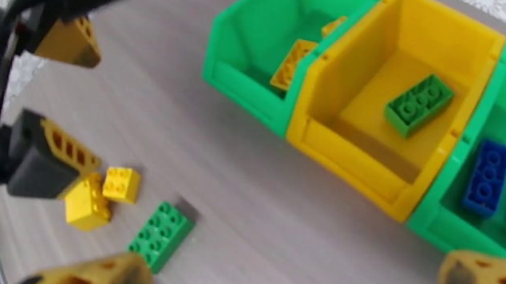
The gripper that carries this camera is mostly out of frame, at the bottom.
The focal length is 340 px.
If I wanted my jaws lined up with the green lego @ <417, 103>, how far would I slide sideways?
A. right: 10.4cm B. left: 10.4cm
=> A.
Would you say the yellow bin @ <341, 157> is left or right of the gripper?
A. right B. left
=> A.
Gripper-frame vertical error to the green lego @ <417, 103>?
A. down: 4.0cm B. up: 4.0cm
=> A.
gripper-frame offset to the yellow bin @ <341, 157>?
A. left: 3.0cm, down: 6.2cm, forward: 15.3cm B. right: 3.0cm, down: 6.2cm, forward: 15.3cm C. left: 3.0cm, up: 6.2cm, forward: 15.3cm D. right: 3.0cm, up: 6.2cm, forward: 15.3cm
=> B.
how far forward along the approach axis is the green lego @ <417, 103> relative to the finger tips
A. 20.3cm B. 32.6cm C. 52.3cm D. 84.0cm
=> A.
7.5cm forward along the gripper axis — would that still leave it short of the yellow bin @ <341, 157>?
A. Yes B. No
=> A.
